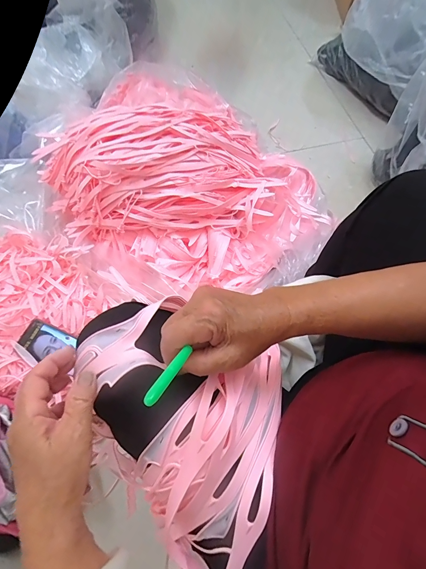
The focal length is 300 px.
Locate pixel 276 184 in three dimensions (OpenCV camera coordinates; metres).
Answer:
(0.158, -0.250, 0.755)

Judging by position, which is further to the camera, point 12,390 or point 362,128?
point 362,128

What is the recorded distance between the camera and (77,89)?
82.7 centimetres

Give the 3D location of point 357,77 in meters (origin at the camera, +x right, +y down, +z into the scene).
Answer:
(0.483, -0.688, 1.006)

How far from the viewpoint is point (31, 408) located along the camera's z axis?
0.781ft

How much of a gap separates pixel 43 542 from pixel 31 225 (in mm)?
745

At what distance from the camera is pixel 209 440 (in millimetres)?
260

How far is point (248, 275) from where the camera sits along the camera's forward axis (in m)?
0.732

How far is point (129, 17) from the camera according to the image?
1.032m

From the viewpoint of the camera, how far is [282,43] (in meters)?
1.269

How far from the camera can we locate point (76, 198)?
697 millimetres

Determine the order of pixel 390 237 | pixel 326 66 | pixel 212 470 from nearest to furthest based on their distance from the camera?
pixel 212 470, pixel 390 237, pixel 326 66

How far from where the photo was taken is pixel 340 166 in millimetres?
947

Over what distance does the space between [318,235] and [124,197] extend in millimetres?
461

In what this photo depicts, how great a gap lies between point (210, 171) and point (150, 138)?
0.153 meters

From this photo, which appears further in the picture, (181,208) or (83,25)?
(83,25)

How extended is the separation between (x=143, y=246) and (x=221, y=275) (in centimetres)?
19.8

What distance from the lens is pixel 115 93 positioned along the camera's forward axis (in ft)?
2.747

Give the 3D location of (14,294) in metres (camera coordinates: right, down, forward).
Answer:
(-0.426, 0.021, 0.648)

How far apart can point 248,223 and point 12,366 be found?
587mm

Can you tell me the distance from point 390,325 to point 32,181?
869 millimetres

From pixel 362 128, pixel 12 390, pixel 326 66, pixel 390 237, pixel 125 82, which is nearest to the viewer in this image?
pixel 390 237
